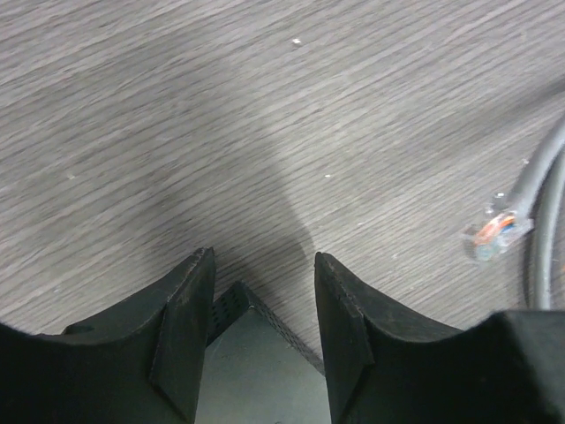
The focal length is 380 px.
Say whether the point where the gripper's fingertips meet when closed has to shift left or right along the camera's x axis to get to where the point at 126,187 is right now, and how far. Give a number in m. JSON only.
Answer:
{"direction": "left", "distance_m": 0.049}

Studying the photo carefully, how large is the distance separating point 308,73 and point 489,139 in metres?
0.09

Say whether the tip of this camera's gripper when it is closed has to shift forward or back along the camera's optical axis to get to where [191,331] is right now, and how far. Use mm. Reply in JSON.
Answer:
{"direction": "back", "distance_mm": 45}

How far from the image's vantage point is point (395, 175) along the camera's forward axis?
0.16m

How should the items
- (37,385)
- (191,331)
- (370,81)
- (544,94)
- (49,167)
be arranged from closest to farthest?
(37,385) → (191,331) → (49,167) → (370,81) → (544,94)

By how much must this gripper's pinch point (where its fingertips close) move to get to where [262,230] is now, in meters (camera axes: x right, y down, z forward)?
(-0.001, -0.011, 0.004)

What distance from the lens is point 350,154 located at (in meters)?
0.16

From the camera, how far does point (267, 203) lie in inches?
5.96

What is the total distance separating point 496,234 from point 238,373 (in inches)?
4.01

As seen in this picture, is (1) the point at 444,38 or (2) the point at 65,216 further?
(1) the point at 444,38

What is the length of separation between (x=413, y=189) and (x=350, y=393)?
0.11 meters

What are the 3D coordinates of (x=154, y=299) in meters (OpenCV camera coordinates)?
(-0.031, 0.021, 0.092)

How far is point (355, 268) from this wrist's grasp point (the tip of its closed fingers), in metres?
0.04

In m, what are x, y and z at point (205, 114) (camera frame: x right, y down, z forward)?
(-0.028, -0.036, 0.139)

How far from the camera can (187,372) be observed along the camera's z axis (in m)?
0.10

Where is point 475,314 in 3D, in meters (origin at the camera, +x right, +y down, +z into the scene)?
(0.095, 0.050, 0.189)

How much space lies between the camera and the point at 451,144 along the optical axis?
0.550ft

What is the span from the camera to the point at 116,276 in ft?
0.46

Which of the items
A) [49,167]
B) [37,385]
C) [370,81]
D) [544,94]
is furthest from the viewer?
[544,94]

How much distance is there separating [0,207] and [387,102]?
0.489ft

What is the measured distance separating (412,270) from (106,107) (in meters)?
0.14

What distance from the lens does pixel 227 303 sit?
0.15m

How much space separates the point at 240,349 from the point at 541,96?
172 millimetres

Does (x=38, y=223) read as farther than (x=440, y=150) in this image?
No

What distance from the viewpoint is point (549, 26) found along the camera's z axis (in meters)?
0.17

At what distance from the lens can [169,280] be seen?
108mm

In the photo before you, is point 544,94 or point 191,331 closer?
point 191,331
